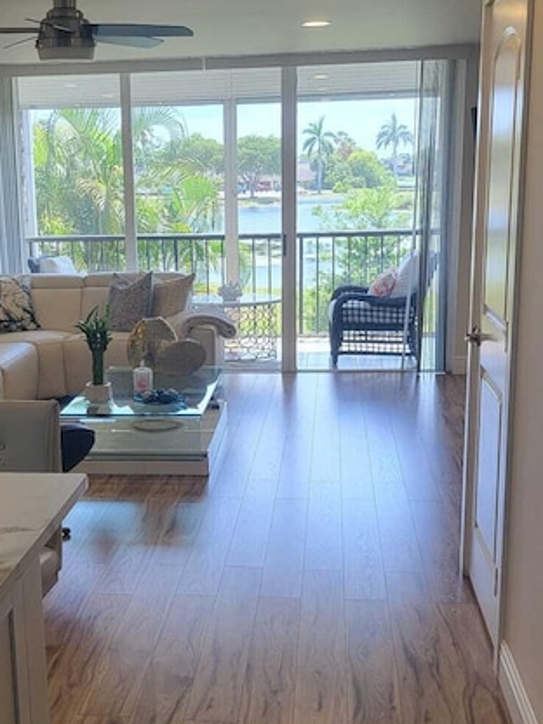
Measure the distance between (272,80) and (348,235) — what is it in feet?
4.38

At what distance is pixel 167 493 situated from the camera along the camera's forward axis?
4817mm

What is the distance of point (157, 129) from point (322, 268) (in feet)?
5.60

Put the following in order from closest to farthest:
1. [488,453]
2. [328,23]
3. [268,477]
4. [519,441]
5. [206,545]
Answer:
[519,441]
[488,453]
[206,545]
[268,477]
[328,23]

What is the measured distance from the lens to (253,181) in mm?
7713

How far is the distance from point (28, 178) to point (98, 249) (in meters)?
0.78

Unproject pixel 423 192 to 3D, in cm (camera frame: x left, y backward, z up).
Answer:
(-108, -742, 122)

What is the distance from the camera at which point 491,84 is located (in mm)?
3488

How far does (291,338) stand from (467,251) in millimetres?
1431

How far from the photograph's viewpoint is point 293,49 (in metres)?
7.16

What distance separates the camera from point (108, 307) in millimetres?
6560

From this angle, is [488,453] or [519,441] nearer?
[519,441]

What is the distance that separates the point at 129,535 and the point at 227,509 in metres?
0.52

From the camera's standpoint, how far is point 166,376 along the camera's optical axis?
577 cm

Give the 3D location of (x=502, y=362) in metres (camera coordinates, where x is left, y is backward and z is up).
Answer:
(-0.70, -3.16, 0.00)

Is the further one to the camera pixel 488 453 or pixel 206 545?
pixel 206 545

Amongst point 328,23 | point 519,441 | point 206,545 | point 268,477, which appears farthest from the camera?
point 328,23

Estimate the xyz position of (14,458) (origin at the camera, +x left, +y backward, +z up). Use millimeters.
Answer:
(739, -2845, -278)

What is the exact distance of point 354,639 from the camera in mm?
3286

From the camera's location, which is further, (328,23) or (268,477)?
(328,23)

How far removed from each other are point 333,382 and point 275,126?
6.41ft

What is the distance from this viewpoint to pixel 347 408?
655 cm

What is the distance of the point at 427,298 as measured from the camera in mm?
7703
